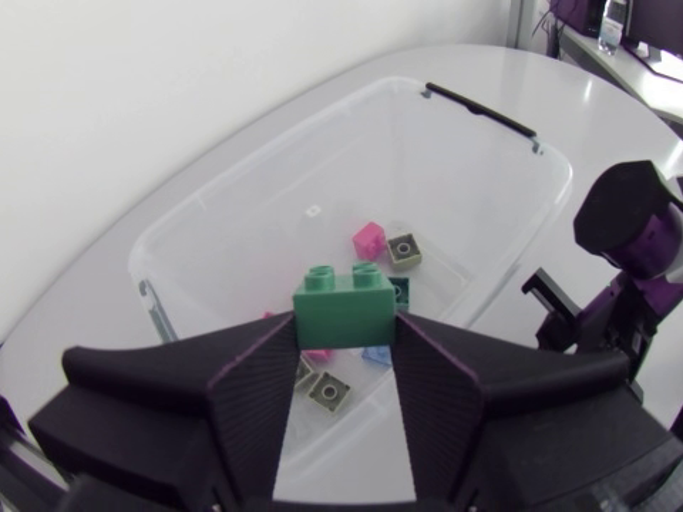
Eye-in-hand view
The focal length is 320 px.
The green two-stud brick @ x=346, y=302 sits 9.6 cm from the camera.
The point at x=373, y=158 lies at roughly 30.3 cm from the camera.
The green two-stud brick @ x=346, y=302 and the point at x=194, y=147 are 53.9 cm apart.
